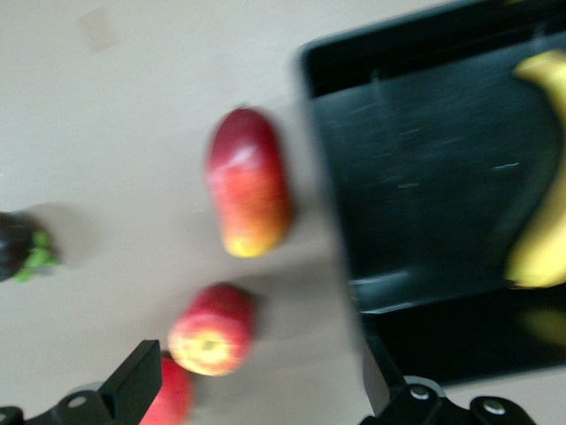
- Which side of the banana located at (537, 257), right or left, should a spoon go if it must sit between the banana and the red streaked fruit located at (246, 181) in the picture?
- left
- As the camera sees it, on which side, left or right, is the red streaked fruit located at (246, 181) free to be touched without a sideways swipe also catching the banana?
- left
